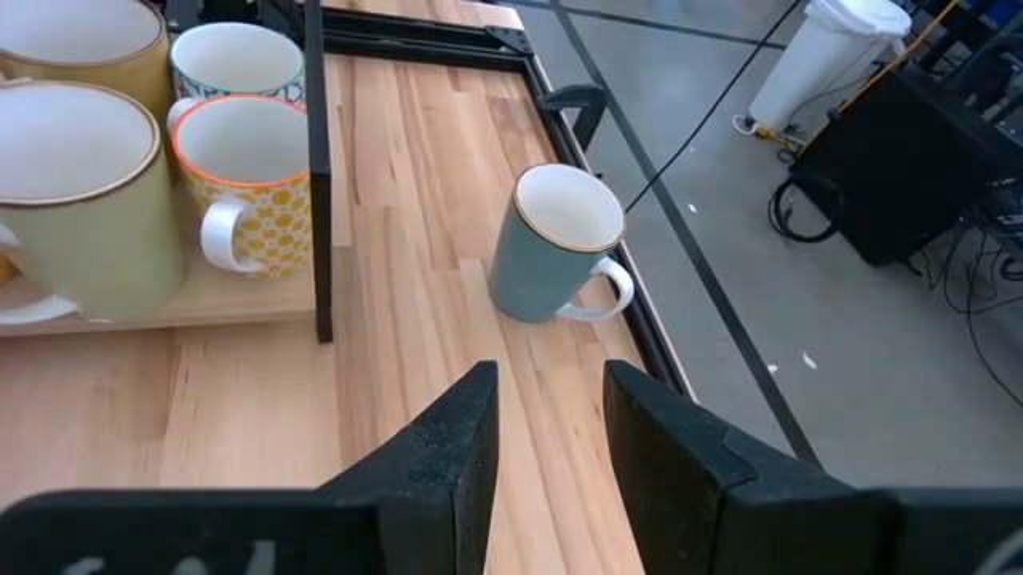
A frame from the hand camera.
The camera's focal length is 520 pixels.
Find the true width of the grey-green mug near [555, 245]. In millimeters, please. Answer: Approximately 104 millimeters.
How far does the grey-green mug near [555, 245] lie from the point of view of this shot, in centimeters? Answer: The grey-green mug near [555, 245] sits about 38.5 centimeters away.
